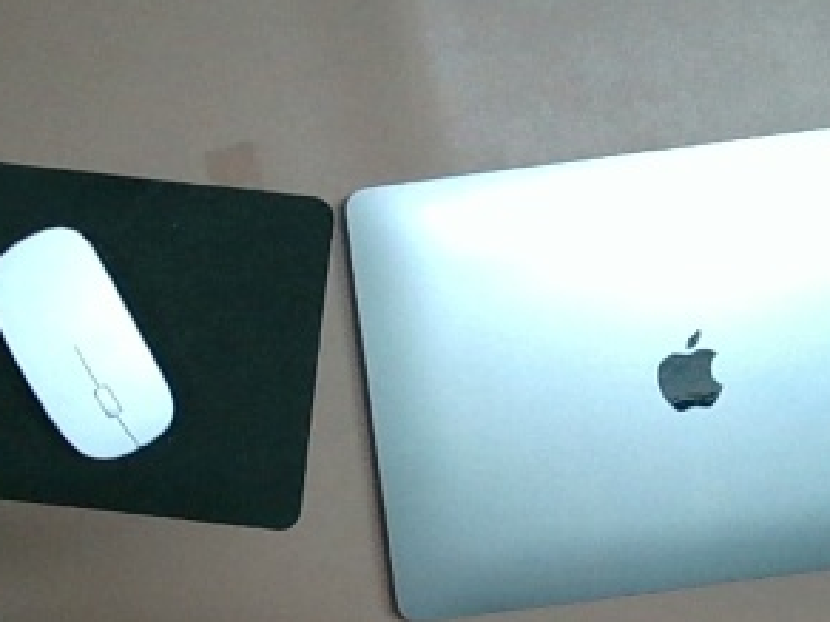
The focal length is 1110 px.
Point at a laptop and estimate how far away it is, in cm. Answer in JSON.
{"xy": [703, 364], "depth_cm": 52.5}
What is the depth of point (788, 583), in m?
0.54
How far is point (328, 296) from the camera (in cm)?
52.7
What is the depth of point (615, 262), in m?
0.52
